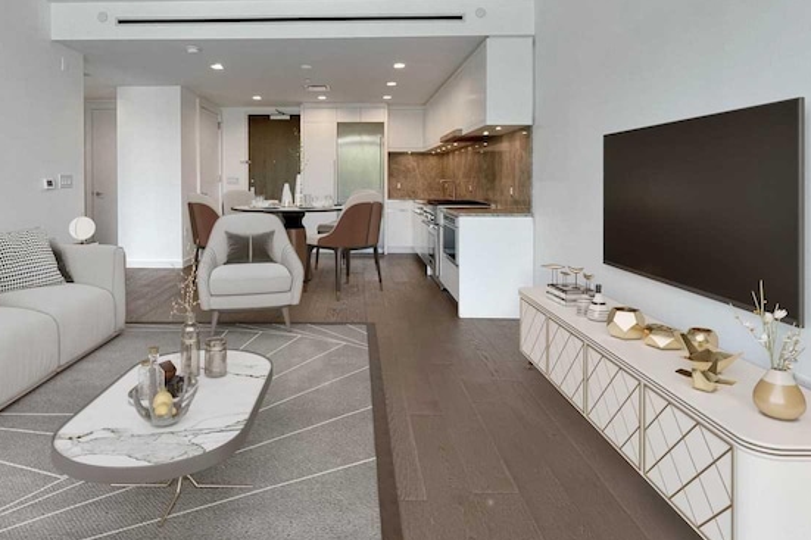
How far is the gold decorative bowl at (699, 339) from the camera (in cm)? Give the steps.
Edge pixels: (684, 334), (717, 335)
Actual size ≈ 12.1 cm
Size in the image = √((717 − 684)² + (335 − 334)²) = 33 px
Focal length ≈ 620 px
Distance from the camera = focal length × actual size ÷ size in the image = 620 × 12.1 ÷ 33 = 227.3 cm
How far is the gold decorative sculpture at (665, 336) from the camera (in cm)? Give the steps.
Edge pixels: (643, 339), (681, 344)
Actual size ≈ 15.6 cm
Size in the image = √((681 − 643)² + (344 − 339)²) = 38 px
Distance from the camera = focal length × actual size ÷ size in the image = 620 × 15.6 ÷ 38 = 254.5 cm
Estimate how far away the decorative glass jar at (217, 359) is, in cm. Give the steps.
Edge pixels: (216, 335), (215, 378)
Actual size ≈ 17.9 cm
Size in the image = √((216 − 215)² + (378 − 335)²) = 43 px
Distance from the camera = focal length × actual size ÷ size in the image = 620 × 17.9 ÷ 43 = 258.1 cm
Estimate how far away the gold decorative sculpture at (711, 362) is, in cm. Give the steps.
Edge pixels: (681, 334), (734, 383)
Actual size ≈ 23.3 cm
Size in the image = √((734 − 681)² + (383 − 334)²) = 72 px
Distance from the camera = focal length × actual size ÷ size in the image = 620 × 23.3 ÷ 72 = 200.6 cm
